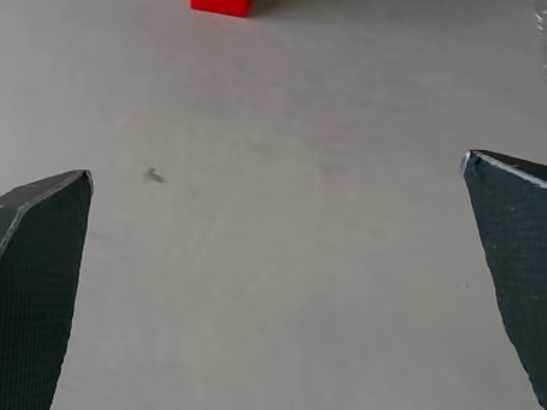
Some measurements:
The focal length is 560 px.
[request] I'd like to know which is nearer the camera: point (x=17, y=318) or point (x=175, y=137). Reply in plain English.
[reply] It's point (x=17, y=318).
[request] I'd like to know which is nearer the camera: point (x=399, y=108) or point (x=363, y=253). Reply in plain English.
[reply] It's point (x=363, y=253).
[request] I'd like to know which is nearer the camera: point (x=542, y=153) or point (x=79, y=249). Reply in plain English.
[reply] It's point (x=79, y=249).
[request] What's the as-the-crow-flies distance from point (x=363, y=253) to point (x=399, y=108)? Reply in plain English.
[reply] Looks like 78 millimeters.
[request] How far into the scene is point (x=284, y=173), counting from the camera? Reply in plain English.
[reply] That's 213 millimeters.
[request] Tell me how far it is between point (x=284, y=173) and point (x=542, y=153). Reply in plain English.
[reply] Roughly 103 millimeters in a straight line.
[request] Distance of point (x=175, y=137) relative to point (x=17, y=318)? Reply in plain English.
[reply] Best guess: 156 millimeters.
